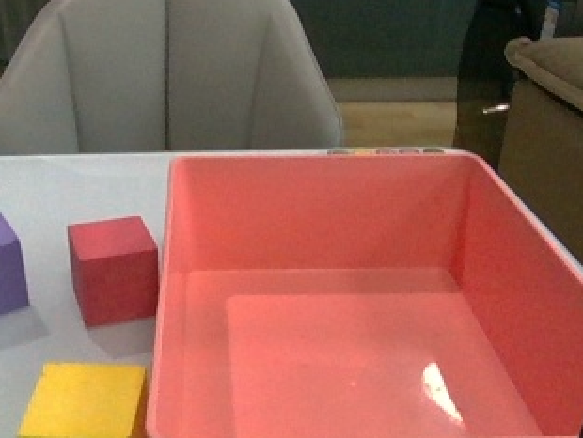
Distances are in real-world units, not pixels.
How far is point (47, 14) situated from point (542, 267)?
795 mm

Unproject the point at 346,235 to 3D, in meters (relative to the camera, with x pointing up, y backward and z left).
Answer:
(-0.015, -0.636, -0.044)

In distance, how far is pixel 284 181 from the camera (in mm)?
608

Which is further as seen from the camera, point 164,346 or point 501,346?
point 501,346

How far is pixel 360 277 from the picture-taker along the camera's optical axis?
64.1cm

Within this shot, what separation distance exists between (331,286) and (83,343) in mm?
209

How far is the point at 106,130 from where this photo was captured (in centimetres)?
106.3

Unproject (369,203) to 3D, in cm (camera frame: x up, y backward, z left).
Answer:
(1.1, -62.4, -6.1)

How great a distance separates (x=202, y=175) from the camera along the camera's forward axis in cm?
59.8

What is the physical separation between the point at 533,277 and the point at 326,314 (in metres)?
0.156

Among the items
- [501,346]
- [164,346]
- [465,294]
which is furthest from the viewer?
[465,294]

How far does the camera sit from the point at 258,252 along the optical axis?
63.5cm

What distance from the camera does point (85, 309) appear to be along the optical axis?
0.548m

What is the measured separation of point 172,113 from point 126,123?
2.63 inches

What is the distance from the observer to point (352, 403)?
500 mm

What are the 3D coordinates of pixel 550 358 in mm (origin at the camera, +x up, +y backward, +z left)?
(-86, -479, -156)

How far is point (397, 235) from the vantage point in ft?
2.099

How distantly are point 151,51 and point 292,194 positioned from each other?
0.546 m

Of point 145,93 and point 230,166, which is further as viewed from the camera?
point 145,93

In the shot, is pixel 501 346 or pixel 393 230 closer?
pixel 501 346

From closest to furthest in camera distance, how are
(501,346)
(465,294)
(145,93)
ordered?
(501,346) → (465,294) → (145,93)

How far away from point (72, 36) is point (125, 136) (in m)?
0.157

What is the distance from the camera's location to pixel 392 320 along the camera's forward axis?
23.15 inches
